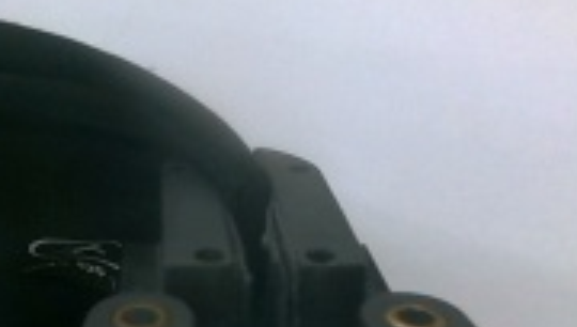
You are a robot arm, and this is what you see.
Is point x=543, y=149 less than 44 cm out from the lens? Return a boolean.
true
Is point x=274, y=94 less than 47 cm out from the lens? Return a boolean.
true
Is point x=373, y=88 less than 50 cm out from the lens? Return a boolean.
true
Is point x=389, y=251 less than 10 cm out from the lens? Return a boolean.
false
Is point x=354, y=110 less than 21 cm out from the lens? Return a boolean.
false
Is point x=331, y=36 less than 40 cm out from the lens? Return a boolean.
true
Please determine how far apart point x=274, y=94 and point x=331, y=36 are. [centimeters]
4.8 cm
